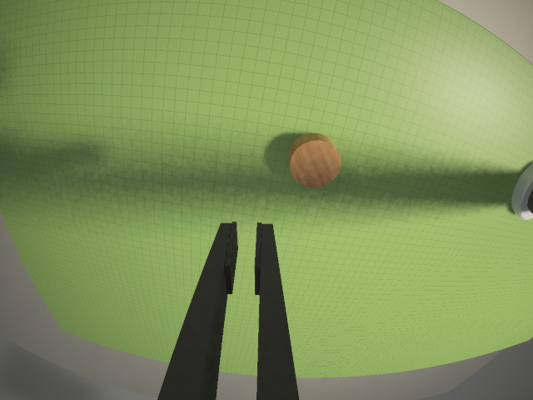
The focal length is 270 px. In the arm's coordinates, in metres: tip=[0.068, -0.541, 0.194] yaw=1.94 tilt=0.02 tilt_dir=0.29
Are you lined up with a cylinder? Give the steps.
Cylinder: at (314, 160)
Spot straight below the gripper: (257, 138)
Offset right in the image ≈ 0.050 m
Offset up in the image ≈ -0.011 m
Image right, in the arm's axes = (cos(yaw), sin(yaw)) = (cos(1.94), sin(1.94)) = (-0.361, 0.933)
Image up, in the arm's axes = (-sin(yaw), cos(yaw)) = (-0.933, -0.361)
Move = offset right * image right + offset up * image up = 0.050 * (-0.361, 0.933) + (-0.011) * (-0.933, -0.361) = (-0.008, 0.051) m
Goal = tip + move = (0.068, -0.541) + (-0.008, 0.051) = (0.060, -0.490) m
Length of the move = sqrt((-0.008)^2 + 0.051^2) = 0.052 m
Lined up (within 0.02 m)? 0.052 >= 0.02, so no
